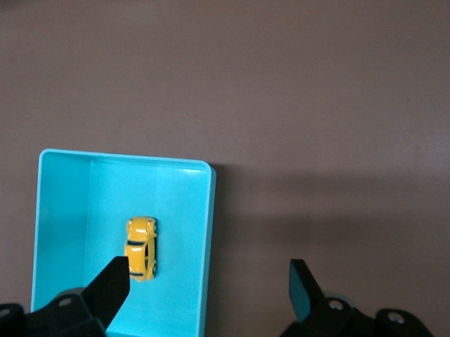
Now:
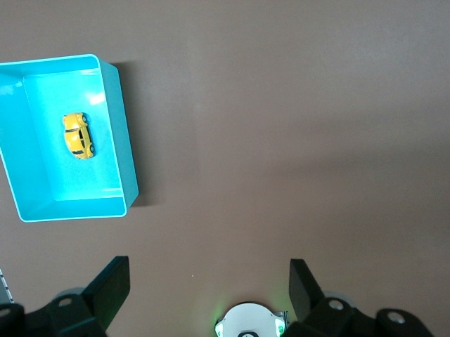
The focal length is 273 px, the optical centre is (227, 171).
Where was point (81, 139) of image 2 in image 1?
[146, 257]
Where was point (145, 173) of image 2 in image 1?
[220, 317]
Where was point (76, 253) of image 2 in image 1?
out of view
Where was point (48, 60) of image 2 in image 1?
[139, 157]
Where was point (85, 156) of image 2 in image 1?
[143, 279]
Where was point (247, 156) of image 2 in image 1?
hidden
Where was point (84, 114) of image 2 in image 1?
[156, 220]
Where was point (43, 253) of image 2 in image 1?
out of view
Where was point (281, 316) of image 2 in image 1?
out of view
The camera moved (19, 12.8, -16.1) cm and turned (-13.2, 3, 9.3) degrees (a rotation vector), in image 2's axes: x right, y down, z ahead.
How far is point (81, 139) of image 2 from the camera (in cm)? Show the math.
Same point in image 1: (146, 257)
Lens distortion: small
With the camera's turn undone = (146, 257) rotated by (13.2, -3, -9.3) degrees = (144, 205)
Disparity in y = 205 - 139 = 66 px
Pixels from centre = 205 - 171 = 34 px
Depth = (focal length × move down - pixels from centre × move ahead) / disparity = (273 × 12.8 - 34 × (-16.1)) / 66 = (3494.4 - (-547.4)) / 66 = 4041.8 / 66 = 61.2 cm
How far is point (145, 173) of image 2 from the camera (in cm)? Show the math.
Same point in image 1: (220, 317)
Lens distortion: small
With the camera's turn undone = (220, 317) rotated by (13.2, -3, -9.3) degrees = (224, 245)
Disparity in x = 224 - 145 = 79 px
Pixels from centre = 224 - 227 = -3 px
Depth = (focal length × move right - pixels from centre × move ahead) / disparity = (273 × 19 - (-3) × (-16.1)) / 79 = (5187 - 48.3) / 79 = 5138.7 / 79 = 65.0 cm
